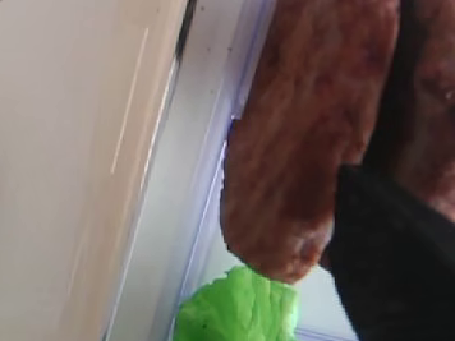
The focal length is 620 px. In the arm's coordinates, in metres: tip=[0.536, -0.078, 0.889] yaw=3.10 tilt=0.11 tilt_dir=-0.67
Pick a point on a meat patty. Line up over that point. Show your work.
Meat patty: pixel (306, 124)
Going straight down, the gripper lands at: (174, 63)
Error right in the picture: about 0.032 m
Error up in the picture: about 0.012 m, ignoring height (the point only appears below the landing spot because of the viewpoint)
Picture right, in the arm's axes = (cos(yaw), sin(yaw)) = (cos(3.10), sin(3.10)) = (-0.999, 0.042)
Picture up, in the arm's axes = (-sin(yaw), cos(yaw)) = (-0.042, -0.999)
Move = error right * picture right + error up * picture up = 0.032 * (-0.999, 0.042) + 0.012 * (-0.042, -0.999) = (-0.032, -0.011) m
Goal = tip + move = (0.536, -0.078) + (-0.032, -0.011) = (0.504, -0.089) m
Distance to move = sqrt((-0.032)^2 + (-0.011)^2) = 0.034 m
Lined up to begin with (within 0.02 m)? 0.034 >= 0.02, so no
